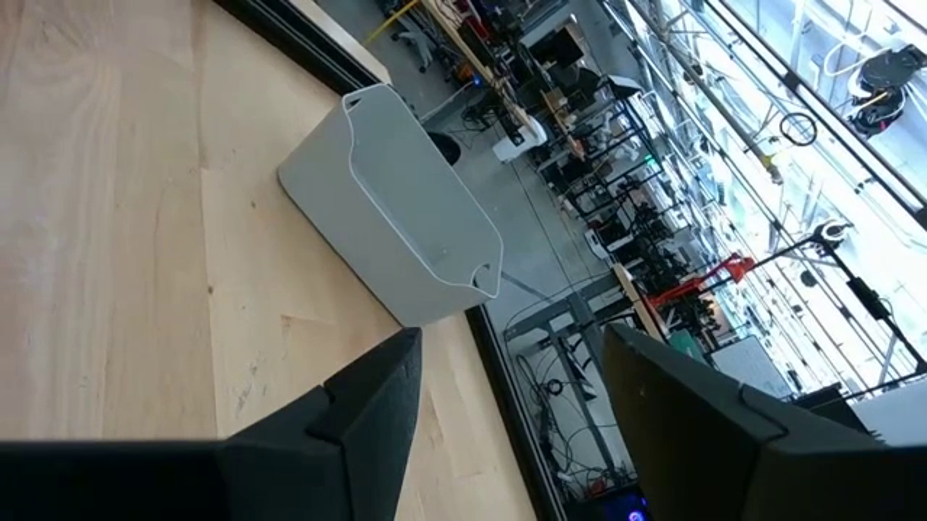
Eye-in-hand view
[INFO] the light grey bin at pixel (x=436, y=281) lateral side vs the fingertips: left
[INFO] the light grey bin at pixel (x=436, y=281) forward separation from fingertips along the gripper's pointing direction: 24.5 cm
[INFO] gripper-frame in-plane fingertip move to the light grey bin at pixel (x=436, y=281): left: 3.5 cm / down: 8.8 cm
